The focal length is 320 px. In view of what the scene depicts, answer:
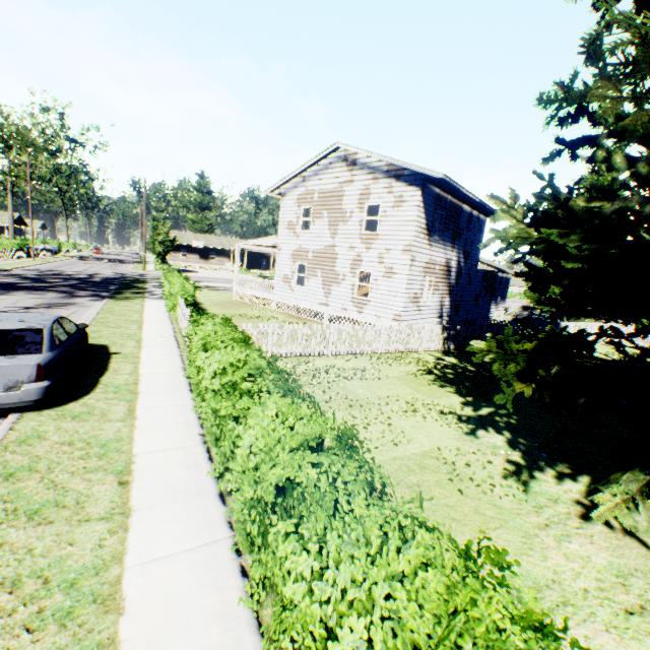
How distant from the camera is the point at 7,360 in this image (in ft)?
19.8

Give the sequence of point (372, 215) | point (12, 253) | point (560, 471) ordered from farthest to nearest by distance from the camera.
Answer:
1. point (12, 253)
2. point (372, 215)
3. point (560, 471)

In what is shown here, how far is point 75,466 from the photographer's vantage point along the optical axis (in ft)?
16.3

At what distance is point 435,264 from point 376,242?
147 inches

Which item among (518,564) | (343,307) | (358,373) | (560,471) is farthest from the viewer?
(343,307)

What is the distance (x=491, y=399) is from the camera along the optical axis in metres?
10.1

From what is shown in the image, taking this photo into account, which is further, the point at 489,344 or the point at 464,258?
the point at 464,258

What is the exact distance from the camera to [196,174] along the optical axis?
68.8m

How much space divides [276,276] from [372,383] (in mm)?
14335

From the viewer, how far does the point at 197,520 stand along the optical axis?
13.9 feet

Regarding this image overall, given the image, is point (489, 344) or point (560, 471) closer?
point (489, 344)

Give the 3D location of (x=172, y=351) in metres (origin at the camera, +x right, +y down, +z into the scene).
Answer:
(-5.17, 0.91, 10.99)

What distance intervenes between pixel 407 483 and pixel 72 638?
15.0ft

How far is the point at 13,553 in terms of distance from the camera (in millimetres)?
3539

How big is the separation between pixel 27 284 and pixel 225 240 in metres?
45.4

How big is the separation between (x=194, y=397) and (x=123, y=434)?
6.30 ft

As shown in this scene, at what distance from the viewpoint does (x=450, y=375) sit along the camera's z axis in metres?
12.2

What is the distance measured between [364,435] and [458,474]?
6.49 ft

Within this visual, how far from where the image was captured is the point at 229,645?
115 inches

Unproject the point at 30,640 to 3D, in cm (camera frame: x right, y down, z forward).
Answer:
(-253, 271, 280)

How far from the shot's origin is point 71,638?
2.84 metres

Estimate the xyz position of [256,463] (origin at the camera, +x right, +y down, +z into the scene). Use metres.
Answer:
(-0.73, 1.48, 3.48)

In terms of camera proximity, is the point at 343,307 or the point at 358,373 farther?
the point at 343,307
